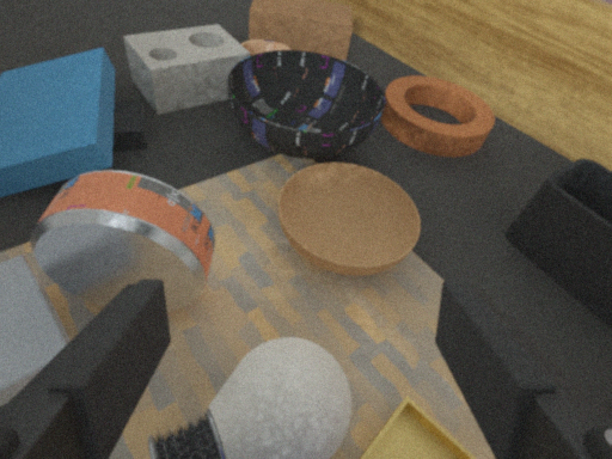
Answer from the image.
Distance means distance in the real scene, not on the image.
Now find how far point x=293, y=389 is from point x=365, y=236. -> 0.157 metres
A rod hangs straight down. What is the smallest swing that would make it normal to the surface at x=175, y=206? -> 37 deg
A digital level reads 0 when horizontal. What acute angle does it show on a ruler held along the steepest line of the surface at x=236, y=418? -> 32 deg
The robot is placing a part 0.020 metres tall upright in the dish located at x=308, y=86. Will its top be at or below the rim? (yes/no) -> yes
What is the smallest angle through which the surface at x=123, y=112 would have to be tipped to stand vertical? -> 90 deg
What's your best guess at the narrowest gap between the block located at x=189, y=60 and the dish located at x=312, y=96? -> 0.011 metres
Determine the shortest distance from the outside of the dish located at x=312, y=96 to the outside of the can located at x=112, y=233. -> 0.115 metres
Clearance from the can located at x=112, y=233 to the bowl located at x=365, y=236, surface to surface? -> 0.048 metres
